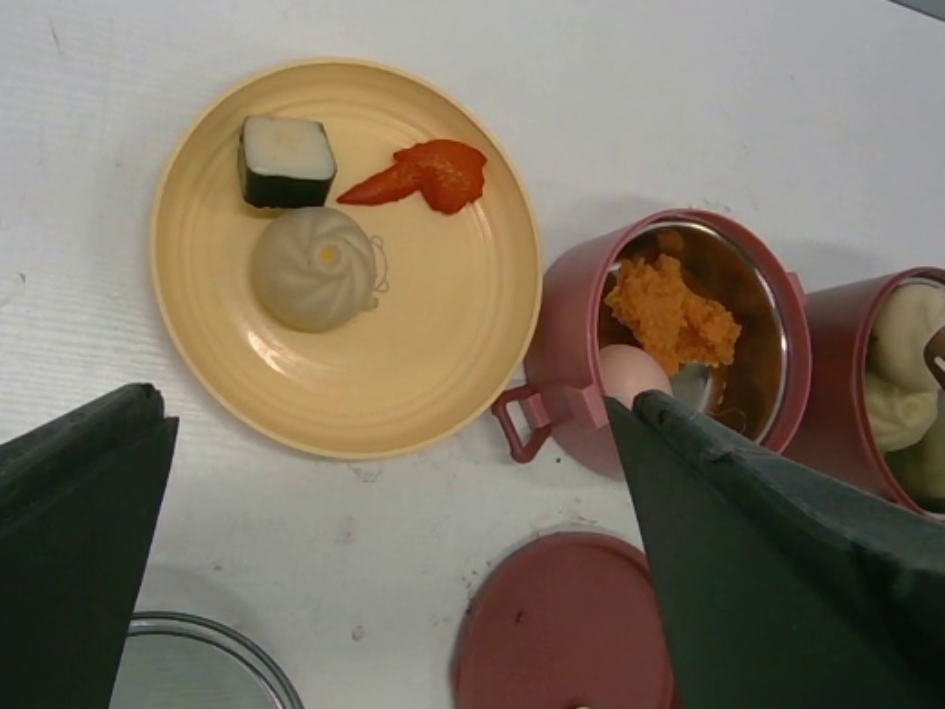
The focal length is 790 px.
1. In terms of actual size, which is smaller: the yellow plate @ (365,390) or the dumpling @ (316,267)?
the dumpling
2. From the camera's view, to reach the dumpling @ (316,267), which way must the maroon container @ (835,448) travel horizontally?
left
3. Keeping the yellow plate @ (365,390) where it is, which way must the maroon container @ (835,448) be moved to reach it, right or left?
left
